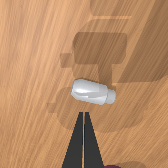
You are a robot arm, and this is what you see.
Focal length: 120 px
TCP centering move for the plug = 0.009 metres to the right, then 0.006 metres up
